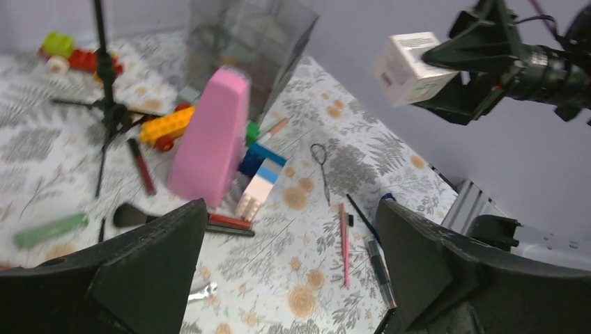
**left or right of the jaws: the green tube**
Left.

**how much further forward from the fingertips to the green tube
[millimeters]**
92 mm.

